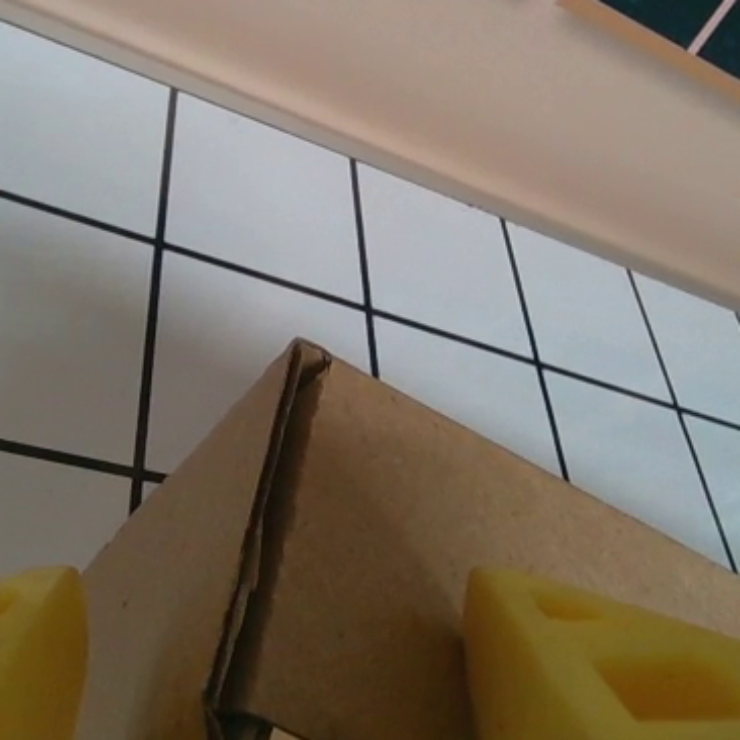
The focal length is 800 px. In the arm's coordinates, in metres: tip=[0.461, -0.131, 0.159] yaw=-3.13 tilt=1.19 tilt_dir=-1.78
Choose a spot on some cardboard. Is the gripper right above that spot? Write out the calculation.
Cardboard: pixel (284, 589)
Where the gripper would land: (271, 607)
Error right in the image ~ 0.001 m
Error up in the image ~ 0.001 m
Image right, in the arm's axes = (cos(yaw), sin(yaw)) = (cos(-3.13), sin(-3.13)) = (-1.000, -0.012)
Image up, in the arm's axes = (-sin(yaw), cos(yaw)) = (0.012, -1.000)
Move = error right * image right + error up * image up = 0.001 * (-1.000, -0.012) + 0.001 * (0.012, -1.000) = (-0.001, -0.001) m
Goal = tip + move = (0.461, -0.131) + (-0.001, -0.001) = (0.460, -0.132) m
Length of the move = sqrt((-0.001)**2 + (-0.001)**2) = 0.001 m
Lined up (within 0.02 m)? 0.001 < 0.02, so yes
